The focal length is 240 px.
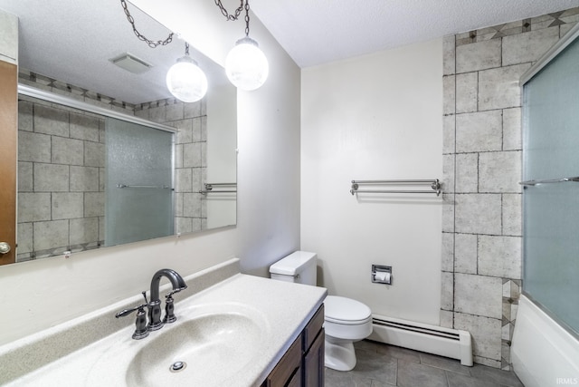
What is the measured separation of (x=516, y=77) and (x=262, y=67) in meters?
1.82

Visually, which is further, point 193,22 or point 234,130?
point 234,130

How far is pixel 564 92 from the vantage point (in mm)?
1360

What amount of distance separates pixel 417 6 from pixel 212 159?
5.35ft

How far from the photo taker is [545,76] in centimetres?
148

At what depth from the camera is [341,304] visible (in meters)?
1.81

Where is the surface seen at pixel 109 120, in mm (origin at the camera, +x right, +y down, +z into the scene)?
(-623, -253, 840)

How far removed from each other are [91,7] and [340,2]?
1.35m

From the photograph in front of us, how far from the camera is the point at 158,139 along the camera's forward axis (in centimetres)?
101

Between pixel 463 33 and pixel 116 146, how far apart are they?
7.84ft

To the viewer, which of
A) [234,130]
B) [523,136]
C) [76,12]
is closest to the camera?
[76,12]

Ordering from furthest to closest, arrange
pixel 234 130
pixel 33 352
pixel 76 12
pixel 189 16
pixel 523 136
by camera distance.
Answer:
pixel 523 136, pixel 234 130, pixel 189 16, pixel 76 12, pixel 33 352

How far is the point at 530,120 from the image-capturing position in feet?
5.39

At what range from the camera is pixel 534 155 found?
5.25 ft

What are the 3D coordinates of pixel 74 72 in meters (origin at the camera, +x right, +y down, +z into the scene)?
(-0.67, -0.38, 0.76)

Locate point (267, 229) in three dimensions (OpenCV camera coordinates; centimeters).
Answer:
(-16, 26, 176)

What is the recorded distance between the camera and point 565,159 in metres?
1.34

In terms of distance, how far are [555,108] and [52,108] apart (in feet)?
7.77

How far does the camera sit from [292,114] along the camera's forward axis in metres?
2.18

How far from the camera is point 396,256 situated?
2.04m

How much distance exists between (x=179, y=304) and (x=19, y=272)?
0.52 meters

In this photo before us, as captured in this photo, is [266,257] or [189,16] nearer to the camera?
[189,16]

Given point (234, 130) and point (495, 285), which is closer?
point (234, 130)
